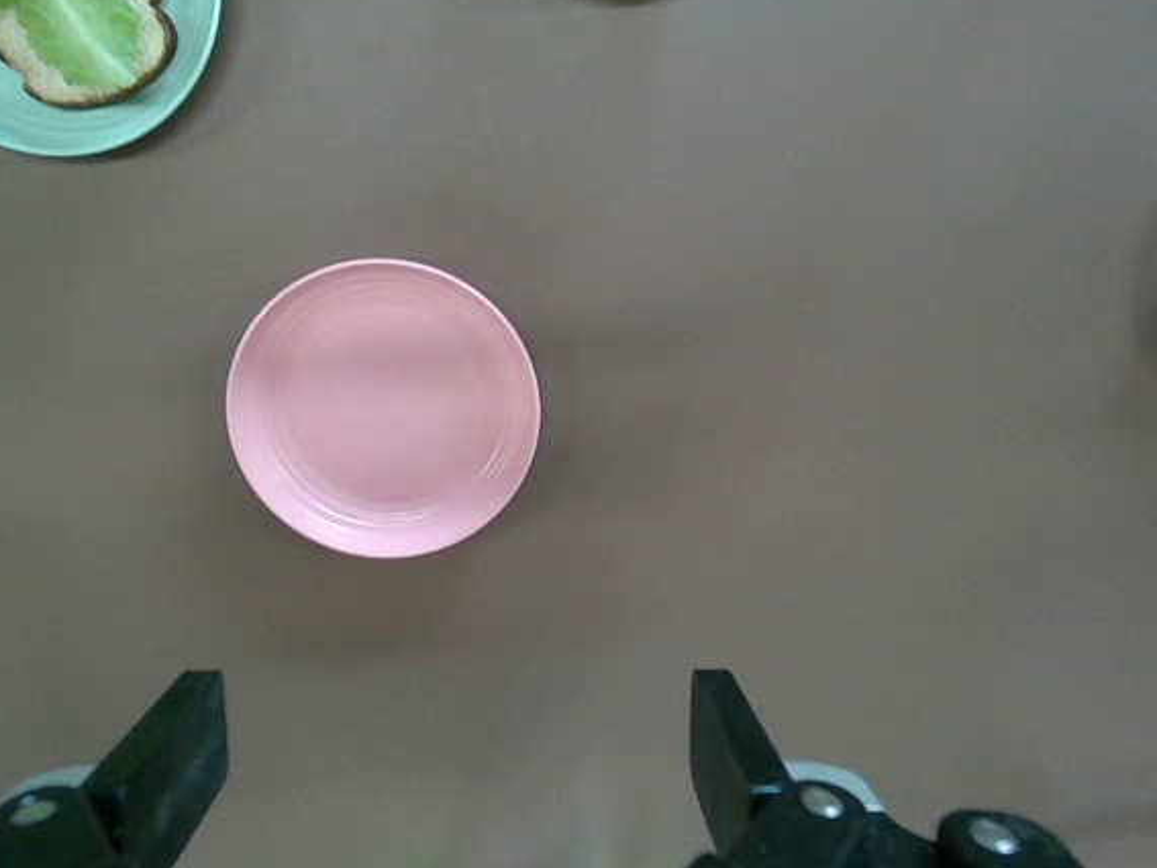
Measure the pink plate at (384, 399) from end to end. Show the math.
True size ~ 19.8 cm
Edge pixels: (227, 408), (539, 408)
Size in pixels = 539 - 227 = 312 px
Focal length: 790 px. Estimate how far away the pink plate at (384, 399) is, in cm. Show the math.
Distance from the camera = focal length * true size / size in pixels = 790 * 19.8 / 312 = 50.1 cm
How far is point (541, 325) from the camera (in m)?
0.518
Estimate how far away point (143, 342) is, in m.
0.507
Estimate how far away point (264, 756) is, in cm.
59.1
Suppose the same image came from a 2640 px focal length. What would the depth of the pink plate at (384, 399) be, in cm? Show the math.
Distance from the camera = focal length * true size / size in pixels = 2640 * 19.8 / 312 = 167.5 cm
